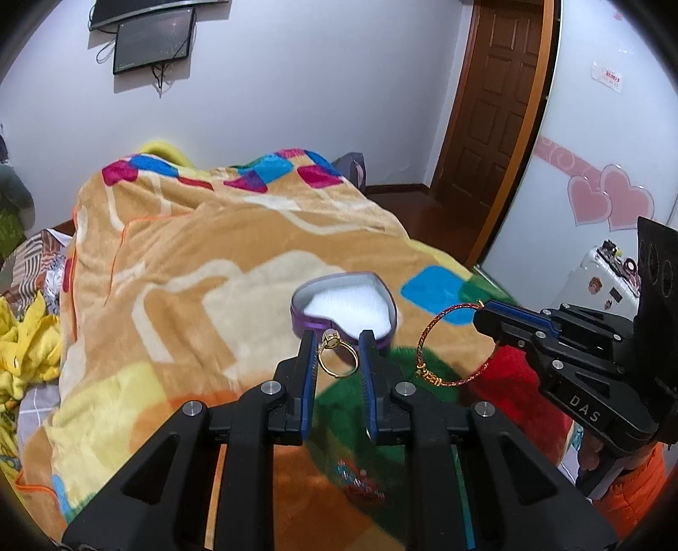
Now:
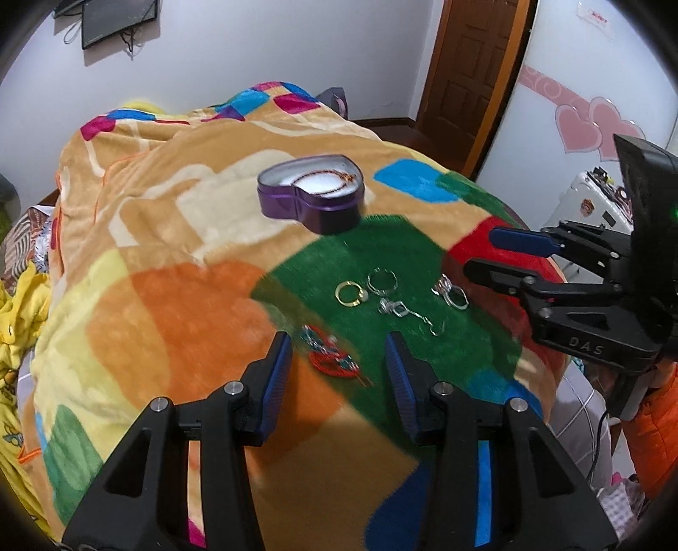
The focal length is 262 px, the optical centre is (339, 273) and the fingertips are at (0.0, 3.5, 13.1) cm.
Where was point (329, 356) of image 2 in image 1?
[361, 489]
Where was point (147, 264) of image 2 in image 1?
[185, 388]
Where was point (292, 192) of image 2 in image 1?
[328, 325]
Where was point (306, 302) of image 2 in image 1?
[340, 438]
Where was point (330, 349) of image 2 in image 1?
[362, 482]
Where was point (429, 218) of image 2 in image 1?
[452, 348]
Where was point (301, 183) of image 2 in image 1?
[334, 308]
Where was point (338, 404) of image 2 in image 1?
[366, 526]
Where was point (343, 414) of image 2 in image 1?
[370, 531]
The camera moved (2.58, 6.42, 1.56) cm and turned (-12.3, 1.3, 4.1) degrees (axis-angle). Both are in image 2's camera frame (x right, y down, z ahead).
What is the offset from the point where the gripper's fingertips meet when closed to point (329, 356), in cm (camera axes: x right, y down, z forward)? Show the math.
Same point in image 1: (361, 489)
Lens distortion: too large to triangulate
Depth ≈ 14.4 cm
Right of the camera = (x − centre x) × depth / focal length = (329 − 339) × 14.4 / 262 = -0.5 cm
Down from the camera = (y − centre y) × depth / focal length = (356 − 273) × 14.4 / 262 = 4.6 cm
Offset = (right, down, depth) − fingertips = (-0.5, 4.6, 14.4) − (0.0, 3.5, 13.1) = (-0.5, 1.1, 1.3) cm
Between the fingers? maybe
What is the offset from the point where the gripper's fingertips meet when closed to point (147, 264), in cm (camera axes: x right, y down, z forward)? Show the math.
Same point in image 1: (185, 388)
Lens distortion: too large to triangulate
Depth ≈ 15.0 cm
Right of the camera ≈ -13.7 cm
Down from the camera ≈ -0.6 cm
Offset = (right, down, depth) − fingertips = (-13.7, -0.6, 15.0) − (0.0, 3.5, 13.1) = (-13.7, -4.1, 1.9) cm
Between the fingers? no
